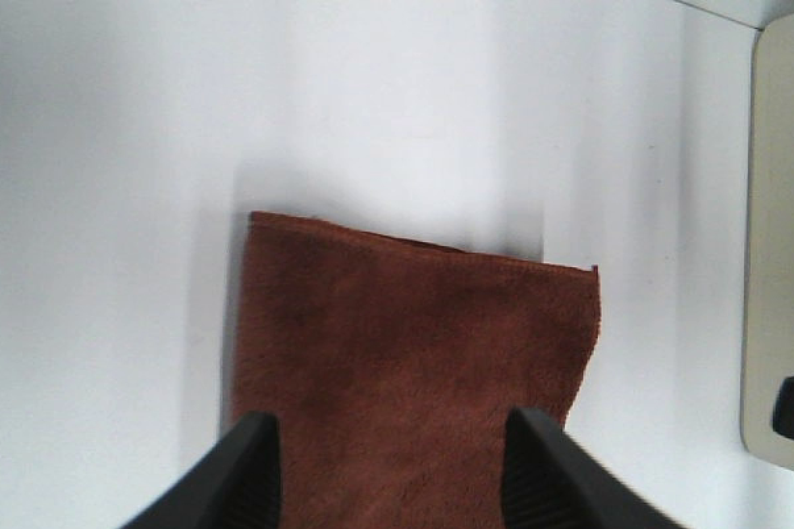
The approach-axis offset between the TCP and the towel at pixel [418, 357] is 5.7 inches.
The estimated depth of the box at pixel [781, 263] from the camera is 16.9 inches.
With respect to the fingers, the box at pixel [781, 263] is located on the right.
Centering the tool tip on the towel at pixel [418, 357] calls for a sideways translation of 0.6 inches right.
